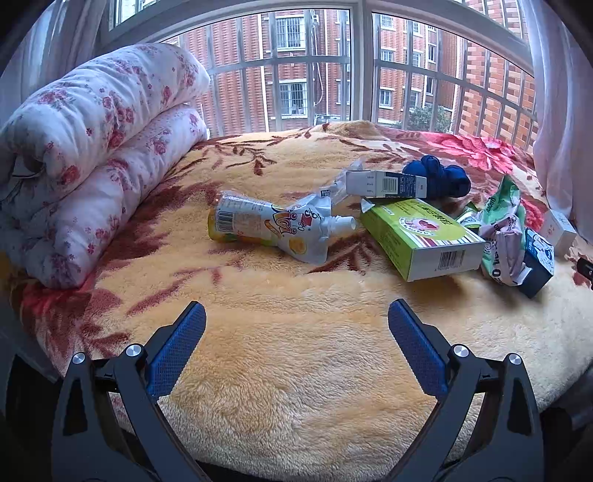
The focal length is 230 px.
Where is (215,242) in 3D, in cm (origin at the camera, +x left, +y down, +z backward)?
(10.0, 0.1, -26.2)

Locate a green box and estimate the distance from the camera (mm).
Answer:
(419,232), 175 mm

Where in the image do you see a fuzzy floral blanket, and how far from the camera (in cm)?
[297, 352], 14.7 cm

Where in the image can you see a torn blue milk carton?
(537, 261)

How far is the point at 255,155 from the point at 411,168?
0.310m

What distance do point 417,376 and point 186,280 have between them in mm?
200

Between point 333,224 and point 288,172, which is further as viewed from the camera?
point 288,172

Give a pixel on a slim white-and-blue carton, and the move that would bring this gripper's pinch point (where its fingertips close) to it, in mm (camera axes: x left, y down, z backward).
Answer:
[386, 184], offset (-99, -99, -108)

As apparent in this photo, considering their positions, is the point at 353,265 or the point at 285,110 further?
the point at 285,110

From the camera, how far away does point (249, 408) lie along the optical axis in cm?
11.5

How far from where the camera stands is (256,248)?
0.253 m

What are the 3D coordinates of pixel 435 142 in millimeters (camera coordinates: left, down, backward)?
(-398, -286, -532)

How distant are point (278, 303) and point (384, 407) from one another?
0.116 metres

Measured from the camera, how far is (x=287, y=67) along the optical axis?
571mm

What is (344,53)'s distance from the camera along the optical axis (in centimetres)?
51.6

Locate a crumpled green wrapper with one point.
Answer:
[502,226]

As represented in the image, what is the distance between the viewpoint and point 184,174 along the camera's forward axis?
15.34 inches

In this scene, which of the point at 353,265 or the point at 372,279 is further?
the point at 353,265

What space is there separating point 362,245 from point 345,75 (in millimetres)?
615

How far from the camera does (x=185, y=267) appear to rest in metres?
0.215

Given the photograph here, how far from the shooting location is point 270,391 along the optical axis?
0.125m

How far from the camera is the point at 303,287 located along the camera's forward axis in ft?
0.641

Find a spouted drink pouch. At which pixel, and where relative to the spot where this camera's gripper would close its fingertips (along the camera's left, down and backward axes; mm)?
[274,226], offset (24, -50, -107)
